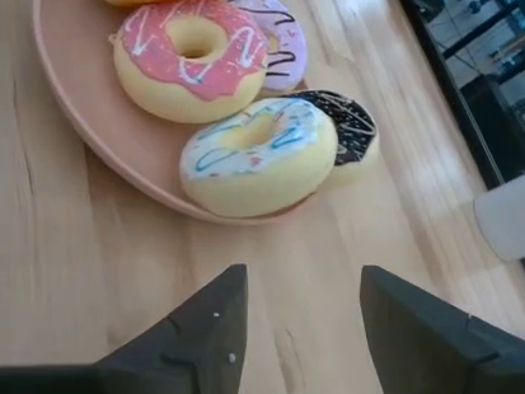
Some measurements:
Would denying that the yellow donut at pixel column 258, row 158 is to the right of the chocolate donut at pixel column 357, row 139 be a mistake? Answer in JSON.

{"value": "no"}

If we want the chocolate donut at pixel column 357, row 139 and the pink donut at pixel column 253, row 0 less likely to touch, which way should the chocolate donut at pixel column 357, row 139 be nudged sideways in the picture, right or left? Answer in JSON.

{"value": "right"}

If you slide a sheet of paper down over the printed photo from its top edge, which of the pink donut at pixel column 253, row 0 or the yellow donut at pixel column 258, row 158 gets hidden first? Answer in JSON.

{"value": "the pink donut"}

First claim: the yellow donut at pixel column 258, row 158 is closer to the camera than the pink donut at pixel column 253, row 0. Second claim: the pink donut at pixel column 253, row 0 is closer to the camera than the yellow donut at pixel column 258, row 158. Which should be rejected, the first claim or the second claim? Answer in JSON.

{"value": "the second claim"}

